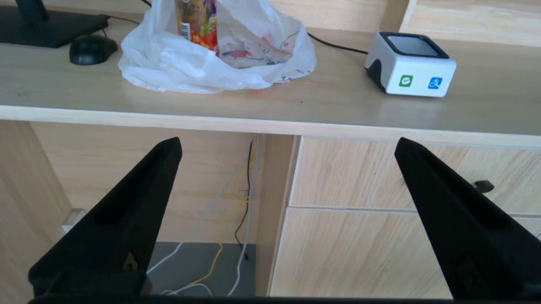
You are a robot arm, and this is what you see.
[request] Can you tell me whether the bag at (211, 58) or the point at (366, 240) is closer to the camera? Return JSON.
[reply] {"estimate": "bag at (211, 58)"}
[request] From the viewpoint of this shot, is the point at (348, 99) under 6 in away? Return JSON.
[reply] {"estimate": false}
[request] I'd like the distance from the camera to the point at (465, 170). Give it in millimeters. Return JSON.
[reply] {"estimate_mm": 385}
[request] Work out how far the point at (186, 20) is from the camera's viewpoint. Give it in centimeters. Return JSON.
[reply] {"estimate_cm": 38.5}
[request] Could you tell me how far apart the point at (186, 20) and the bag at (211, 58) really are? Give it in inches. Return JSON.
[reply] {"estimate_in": 5.4}
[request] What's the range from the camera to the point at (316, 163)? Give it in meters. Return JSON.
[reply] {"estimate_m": 0.369}
